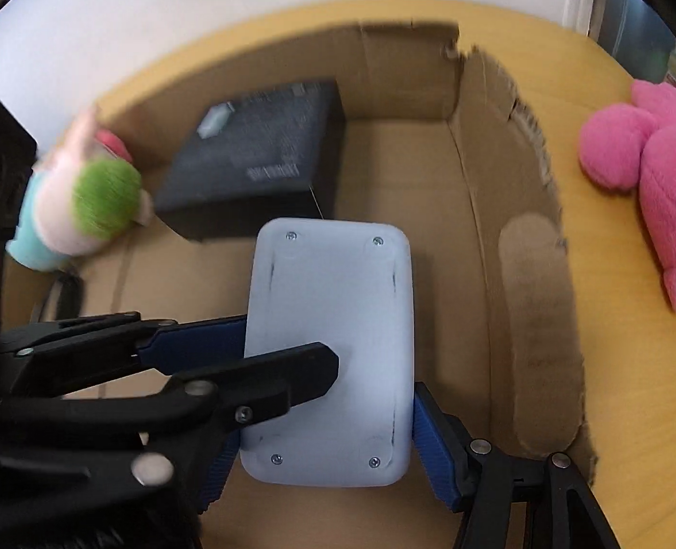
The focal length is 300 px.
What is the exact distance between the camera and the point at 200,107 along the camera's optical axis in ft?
0.595

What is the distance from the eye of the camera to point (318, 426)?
9.4 centimetres

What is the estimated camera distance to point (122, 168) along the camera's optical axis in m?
0.166

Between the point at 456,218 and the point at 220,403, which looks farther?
the point at 456,218

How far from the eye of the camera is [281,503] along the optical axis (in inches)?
4.56

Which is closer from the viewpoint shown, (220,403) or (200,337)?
(220,403)

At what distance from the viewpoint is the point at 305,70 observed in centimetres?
16.0

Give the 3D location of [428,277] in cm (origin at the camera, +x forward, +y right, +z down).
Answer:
(14.8, 4.7, 0.1)

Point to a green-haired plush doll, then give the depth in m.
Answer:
(81,206), 0.143 m

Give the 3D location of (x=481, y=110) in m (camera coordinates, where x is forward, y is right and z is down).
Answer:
(0.130, 0.077, -0.091)

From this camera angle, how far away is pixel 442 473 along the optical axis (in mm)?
65

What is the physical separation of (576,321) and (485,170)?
0.096 meters

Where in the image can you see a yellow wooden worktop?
(640, 409)

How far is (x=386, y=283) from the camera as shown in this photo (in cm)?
11.2

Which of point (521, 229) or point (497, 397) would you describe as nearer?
point (521, 229)

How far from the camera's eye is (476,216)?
152mm

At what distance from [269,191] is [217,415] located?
9.9 centimetres

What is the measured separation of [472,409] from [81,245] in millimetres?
283

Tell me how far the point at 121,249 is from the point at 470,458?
0.901ft
